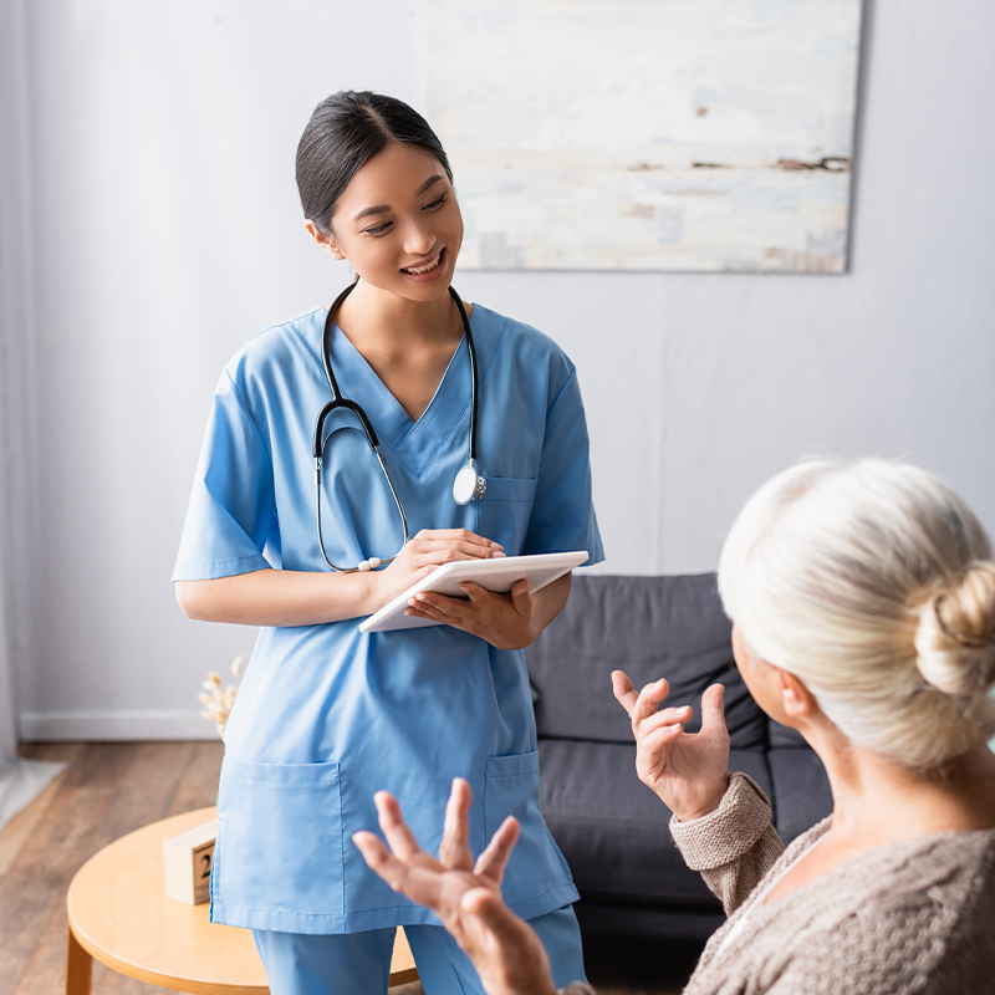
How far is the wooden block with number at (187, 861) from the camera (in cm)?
178.9
